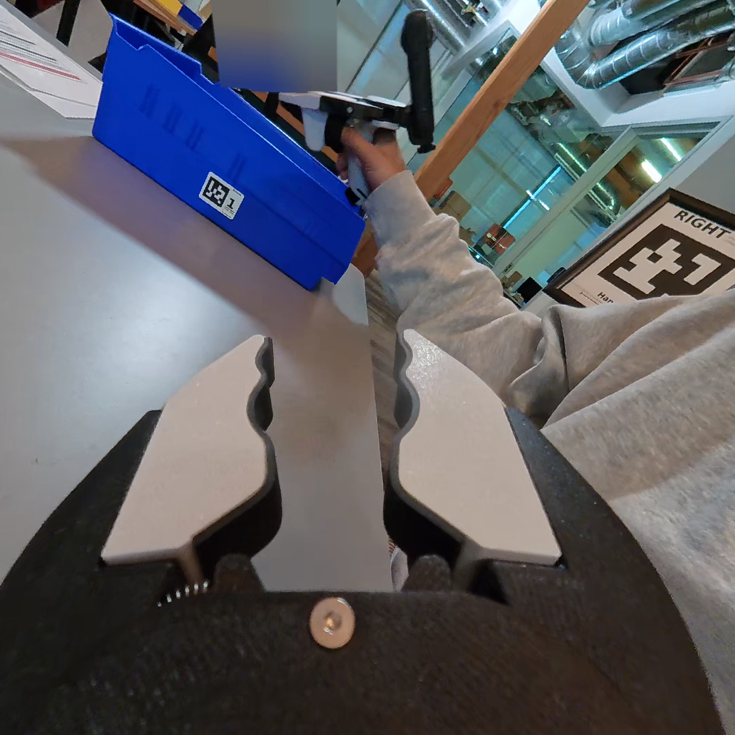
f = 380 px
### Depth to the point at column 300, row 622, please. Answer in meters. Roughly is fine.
Looks like 0.05 meters.

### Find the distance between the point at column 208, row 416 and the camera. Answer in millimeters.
The camera is 87 millimeters from the point at column 208, row 416.

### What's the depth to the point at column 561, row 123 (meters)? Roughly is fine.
Its depth is about 4.88 meters.

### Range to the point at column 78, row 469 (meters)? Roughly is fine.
Close to 0.14 meters.

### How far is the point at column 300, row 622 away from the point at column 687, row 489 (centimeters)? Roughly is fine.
That's roughly 28 centimeters.

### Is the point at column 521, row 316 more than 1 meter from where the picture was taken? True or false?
false

